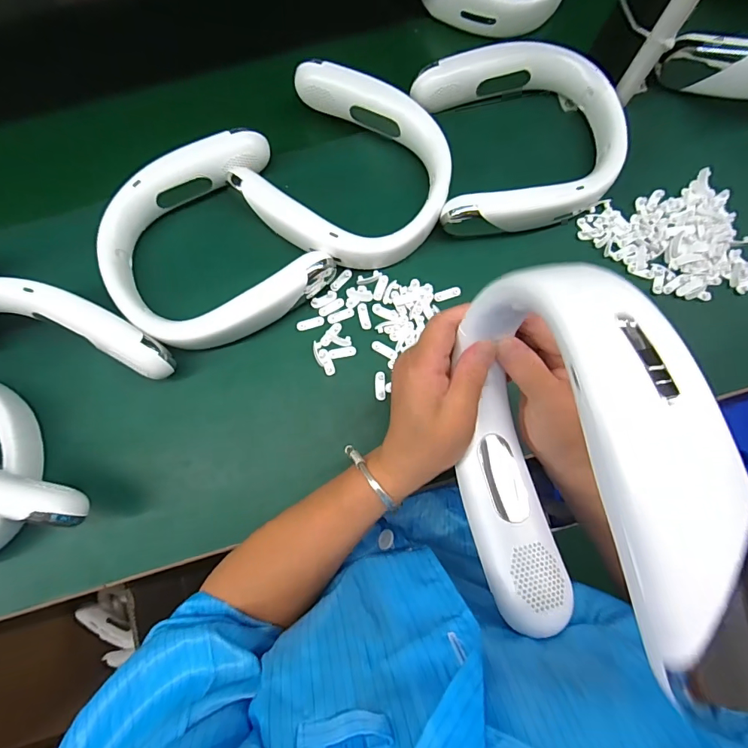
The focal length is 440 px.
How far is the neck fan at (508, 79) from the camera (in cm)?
45.3
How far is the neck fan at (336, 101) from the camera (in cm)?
44.8
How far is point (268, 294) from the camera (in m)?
0.409
